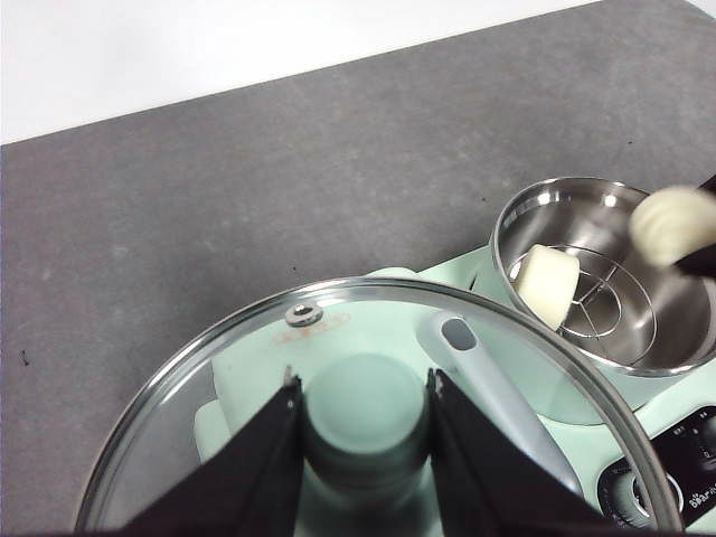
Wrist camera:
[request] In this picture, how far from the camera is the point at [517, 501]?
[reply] 7.1 centimetres
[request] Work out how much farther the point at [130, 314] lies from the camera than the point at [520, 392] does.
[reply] 24.5 centimetres
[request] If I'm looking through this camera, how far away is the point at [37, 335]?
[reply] 42.6 centimetres
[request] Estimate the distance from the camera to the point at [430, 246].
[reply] 51.3 centimetres
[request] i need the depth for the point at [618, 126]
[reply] 64.6 centimetres
